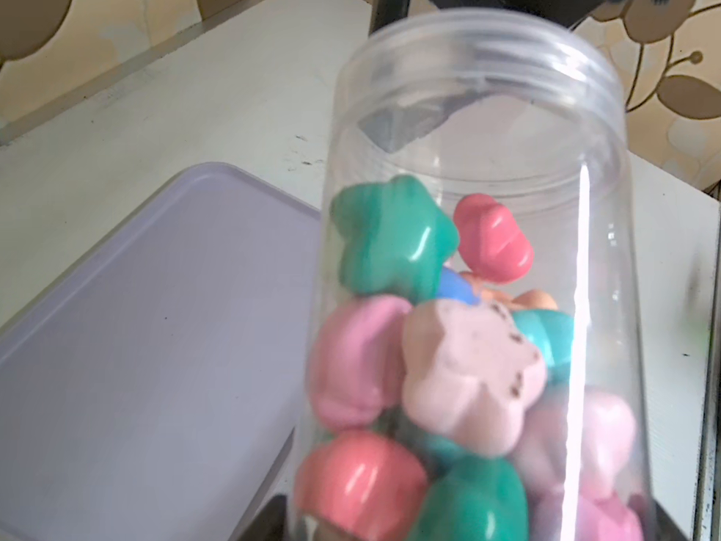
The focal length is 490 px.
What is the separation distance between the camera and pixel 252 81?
0.615 metres

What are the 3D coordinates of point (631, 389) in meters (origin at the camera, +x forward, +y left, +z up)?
(0.080, -0.048, -0.020)

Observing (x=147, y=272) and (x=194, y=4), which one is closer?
(x=147, y=272)

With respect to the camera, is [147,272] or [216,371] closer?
[216,371]

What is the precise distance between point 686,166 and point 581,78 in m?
0.764

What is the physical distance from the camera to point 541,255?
8.1 cm

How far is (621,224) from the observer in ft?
0.288

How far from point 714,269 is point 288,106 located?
0.560m

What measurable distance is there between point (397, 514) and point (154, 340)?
1.278 feet

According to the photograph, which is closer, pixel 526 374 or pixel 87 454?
pixel 526 374

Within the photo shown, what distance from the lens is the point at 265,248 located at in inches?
19.25

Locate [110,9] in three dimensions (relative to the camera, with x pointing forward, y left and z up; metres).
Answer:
(0.578, 0.256, 0.262)

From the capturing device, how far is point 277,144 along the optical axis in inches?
22.24

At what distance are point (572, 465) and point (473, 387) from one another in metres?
0.019

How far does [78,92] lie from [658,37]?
27.74 inches

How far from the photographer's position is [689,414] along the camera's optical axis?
442 millimetres

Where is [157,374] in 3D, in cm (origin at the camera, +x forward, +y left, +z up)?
(42.0, 14.7, -7.2)

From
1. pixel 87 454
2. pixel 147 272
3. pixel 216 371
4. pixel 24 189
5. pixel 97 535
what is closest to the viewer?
pixel 97 535

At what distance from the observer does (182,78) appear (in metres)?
0.603

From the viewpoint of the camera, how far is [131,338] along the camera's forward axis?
0.433 metres

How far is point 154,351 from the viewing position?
429 millimetres

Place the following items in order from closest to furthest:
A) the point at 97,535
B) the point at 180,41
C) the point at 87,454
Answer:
the point at 97,535 < the point at 87,454 < the point at 180,41

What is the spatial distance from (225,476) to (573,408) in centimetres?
35.3
